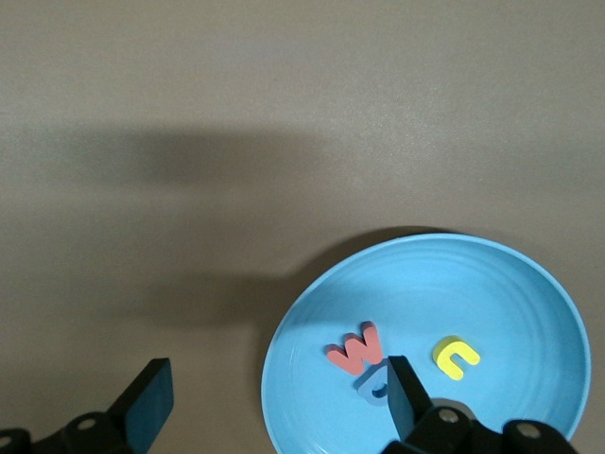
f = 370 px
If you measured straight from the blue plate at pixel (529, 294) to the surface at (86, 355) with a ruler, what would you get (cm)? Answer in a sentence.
The distance separating the blue plate at pixel (529, 294) and the surface at (86, 355) is roughly 27.9 cm.
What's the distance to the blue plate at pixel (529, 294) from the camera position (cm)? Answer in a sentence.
From the lens, the blue plate at pixel (529, 294) is about 21.6 cm away.
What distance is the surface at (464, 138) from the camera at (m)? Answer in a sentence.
The surface at (464, 138) appears at a camera distance of 0.209 m.
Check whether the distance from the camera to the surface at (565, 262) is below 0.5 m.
Yes
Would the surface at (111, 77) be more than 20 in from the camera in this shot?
No
